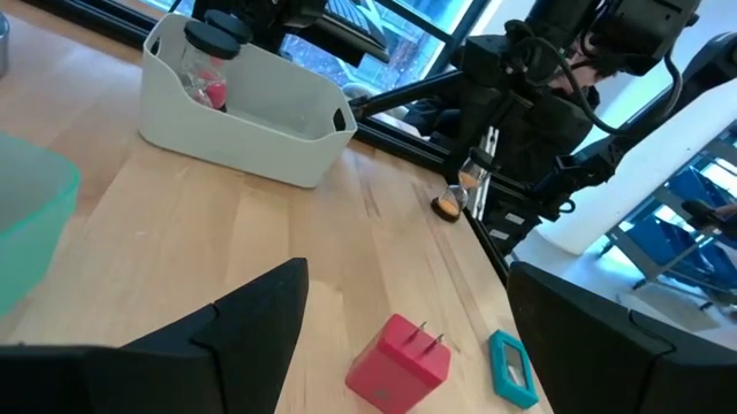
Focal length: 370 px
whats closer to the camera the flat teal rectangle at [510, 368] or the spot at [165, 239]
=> Measured from the camera, the closer of the flat teal rectangle at [510, 368] and the spot at [165, 239] is the spot at [165, 239].
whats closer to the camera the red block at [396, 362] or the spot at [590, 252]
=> Measured from the camera, the closer of the red block at [396, 362] and the spot at [590, 252] is the red block at [396, 362].
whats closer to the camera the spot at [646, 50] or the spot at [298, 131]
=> Measured from the camera, the closer of the spot at [646, 50] and the spot at [298, 131] is the spot at [646, 50].
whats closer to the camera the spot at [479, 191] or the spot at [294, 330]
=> Measured from the camera, the closer of the spot at [479, 191] and the spot at [294, 330] is the spot at [294, 330].
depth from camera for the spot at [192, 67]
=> The spot at [192, 67] sits 0.33 m from the camera.
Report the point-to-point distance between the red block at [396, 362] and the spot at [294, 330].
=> The straight-line distance between the red block at [396, 362] and the spot at [294, 330] is 0.15 m.
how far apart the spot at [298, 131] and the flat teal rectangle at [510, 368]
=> Taking depth into account, the spot at [298, 131] and the flat teal rectangle at [510, 368] are 0.36 m apart.
